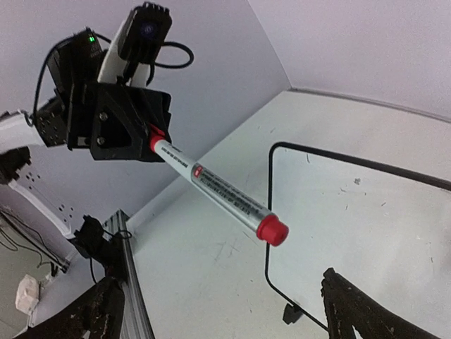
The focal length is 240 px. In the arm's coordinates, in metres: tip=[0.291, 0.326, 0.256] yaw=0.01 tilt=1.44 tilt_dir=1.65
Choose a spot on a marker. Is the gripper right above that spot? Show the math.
Marker: pixel (261, 220)
Where the gripper would land: below the picture
Gap right in the picture ≈ 0.025 m
Gap up in the picture ≈ 0.016 m
Picture right, in the arm's axes = (cos(yaw), sin(yaw)) = (cos(0.01), sin(0.01)) = (1.000, 0.010)
Picture up, in the arm's axes = (-sin(yaw), cos(yaw)) = (-0.010, 1.000)
Move = gap right × picture right + gap up × picture up = 0.025 × (1.000, 0.010) + 0.016 × (-0.010, 1.000) = (0.025, 0.016) m
New position = tip + move = (0.291, 0.326) + (0.025, 0.016) = (0.316, 0.342) m
Length of the move = √(0.025² + 0.016²) = 0.030 m
Lined up (within 0.02 m)? 0.030 ≥ 0.02, so no
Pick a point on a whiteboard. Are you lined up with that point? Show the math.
Whiteboard: pixel (376, 225)
Where the gripper would land: below the picture
Gap right in the picture ≈ 0.095 m
Gap up in the picture ≈ 0.068 m
Picture right, in the arm's axes = (cos(yaw), sin(yaw)) = (cos(0.01), sin(0.01)) = (1.000, 0.010)
Picture up, in the arm's axes = (-sin(yaw), cos(yaw)) = (-0.010, 1.000)
Move = gap right × picture right + gap up × picture up = 0.095 × (1.000, 0.010) + 0.068 × (-0.010, 1.000) = (0.094, 0.069) m
New position = tip + move = (0.291, 0.326) + (0.094, 0.069) = (0.385, 0.395) m
Length of the move = √(0.094² + 0.069²) = 0.117 m
Lined up (within 0.02 m)? 0.117 ≥ 0.02, so no
